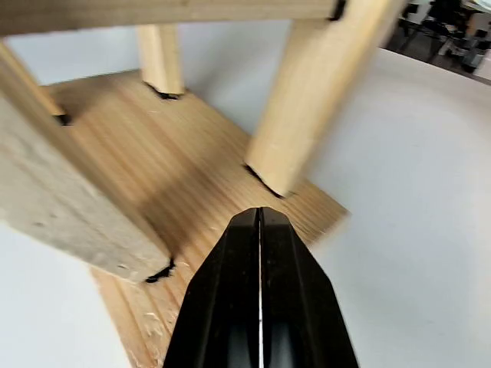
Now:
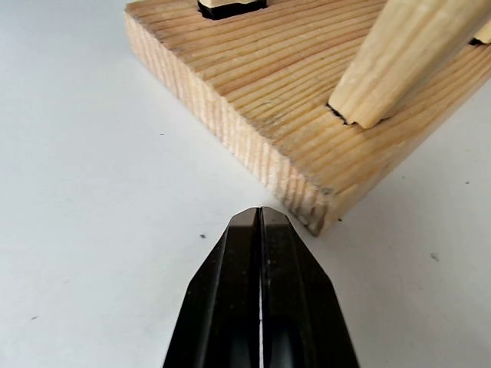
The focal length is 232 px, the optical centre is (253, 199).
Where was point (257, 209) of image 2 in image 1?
on the gripper
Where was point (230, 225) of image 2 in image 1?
on the gripper
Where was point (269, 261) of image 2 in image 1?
on the gripper
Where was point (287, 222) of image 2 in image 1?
on the gripper
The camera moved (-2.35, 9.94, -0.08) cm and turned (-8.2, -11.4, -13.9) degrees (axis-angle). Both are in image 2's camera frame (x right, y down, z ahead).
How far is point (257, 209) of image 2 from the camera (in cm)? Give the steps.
Same point in image 1: it moves with the camera, so can't triangulate
Depth by eye ≈ 8.8 cm
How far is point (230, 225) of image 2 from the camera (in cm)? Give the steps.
Same point in image 1: it moves with the camera, so can't triangulate
Depth by eye ≈ 7.9 cm
